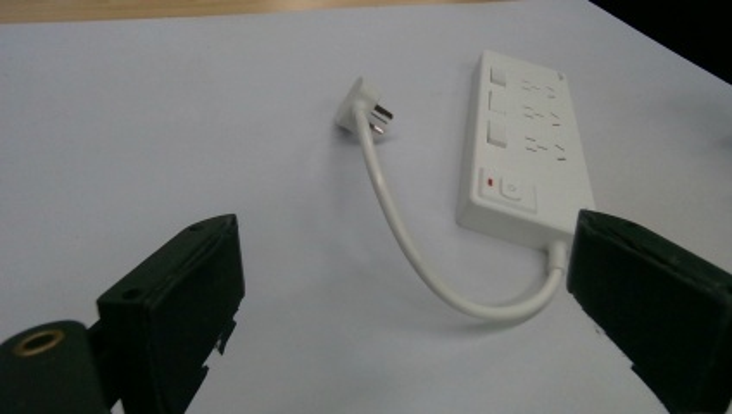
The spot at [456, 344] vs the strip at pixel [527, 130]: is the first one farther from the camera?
No
